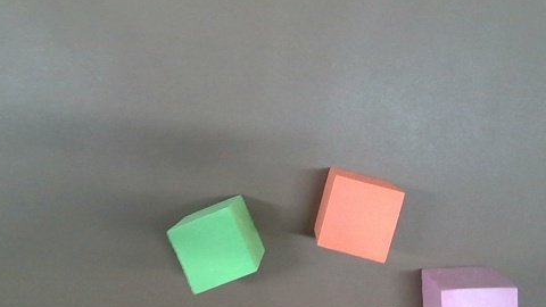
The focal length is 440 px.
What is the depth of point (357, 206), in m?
0.36
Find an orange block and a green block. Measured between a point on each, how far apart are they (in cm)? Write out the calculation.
Orange block: at (360, 208), depth ~ 36.4 cm
Green block: at (216, 241), depth ~ 37.0 cm
Offset in the image plane ~ 12.2 cm
Depth offset = 37.0 - 36.4 = 0.6 cm
Total distance = sqrt(offset in the image plane**2 + depth offset**2) = sqrt(12.2**2 + 0.6**2) = 12.2 cm
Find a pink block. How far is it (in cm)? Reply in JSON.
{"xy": [469, 301], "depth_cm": 36.3}
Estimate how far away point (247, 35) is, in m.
0.42
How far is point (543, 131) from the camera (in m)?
0.41
